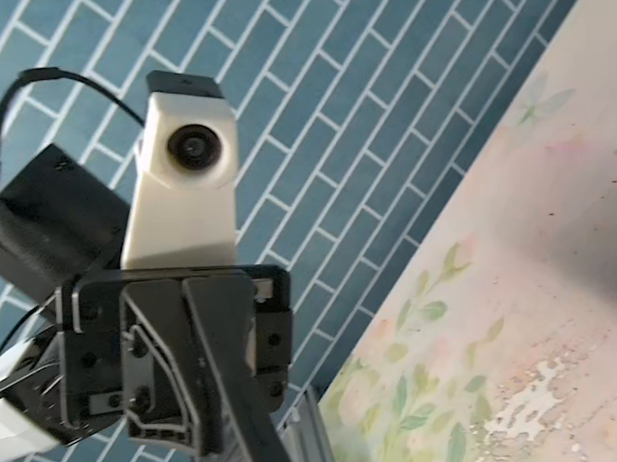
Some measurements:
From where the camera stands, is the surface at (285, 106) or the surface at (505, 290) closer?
surface at (505, 290)
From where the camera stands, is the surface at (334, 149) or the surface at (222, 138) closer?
surface at (222, 138)
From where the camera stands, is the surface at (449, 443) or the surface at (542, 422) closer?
surface at (542, 422)
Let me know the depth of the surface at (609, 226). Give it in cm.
41.1
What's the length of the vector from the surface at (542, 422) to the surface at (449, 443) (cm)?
10.6
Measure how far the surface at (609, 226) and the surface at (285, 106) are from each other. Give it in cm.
43.1
